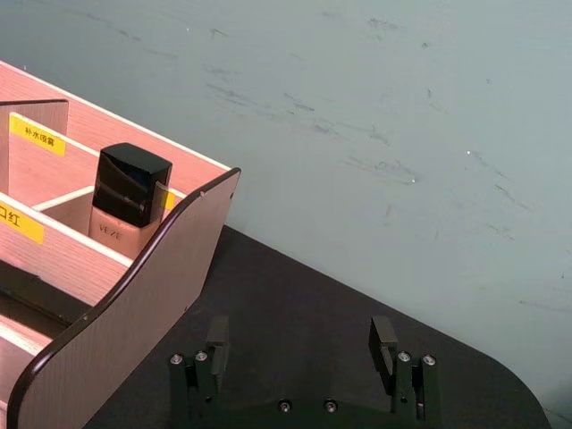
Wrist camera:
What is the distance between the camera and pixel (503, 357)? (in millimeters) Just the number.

443

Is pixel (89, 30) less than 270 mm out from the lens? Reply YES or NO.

NO

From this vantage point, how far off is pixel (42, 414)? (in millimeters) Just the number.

159

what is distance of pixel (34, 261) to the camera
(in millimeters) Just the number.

213

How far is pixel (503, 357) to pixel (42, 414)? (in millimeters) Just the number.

491

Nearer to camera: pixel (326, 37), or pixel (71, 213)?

pixel (71, 213)

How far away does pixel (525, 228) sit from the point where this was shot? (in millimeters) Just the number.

384

